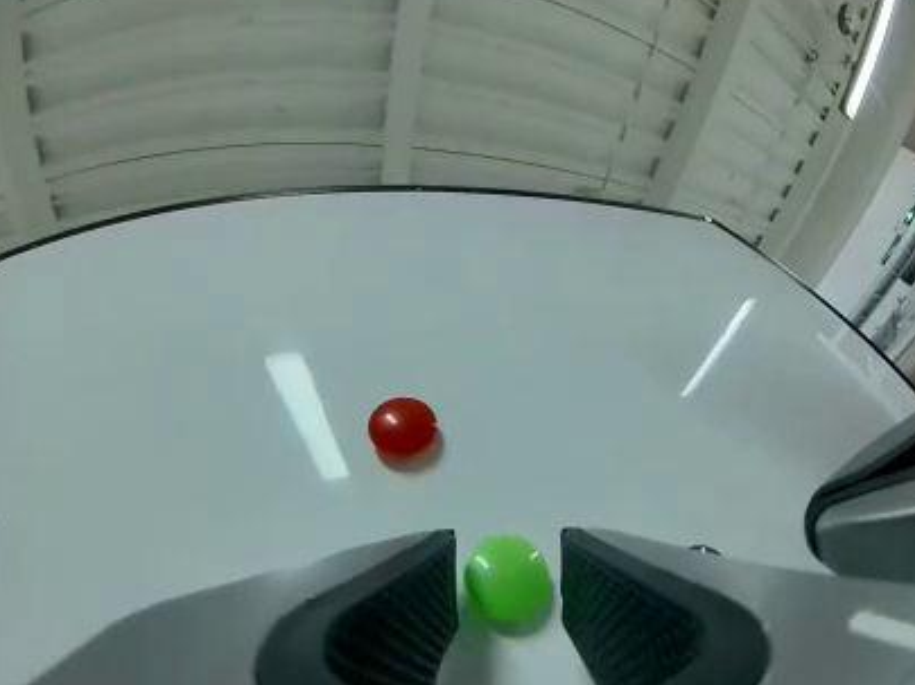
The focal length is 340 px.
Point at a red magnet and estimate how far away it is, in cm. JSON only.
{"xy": [403, 423], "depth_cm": 13.0}
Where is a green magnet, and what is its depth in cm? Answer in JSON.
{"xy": [509, 582], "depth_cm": 9.7}
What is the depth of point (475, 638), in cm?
9.3
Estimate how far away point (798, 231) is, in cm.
242.4
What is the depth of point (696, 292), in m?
0.313
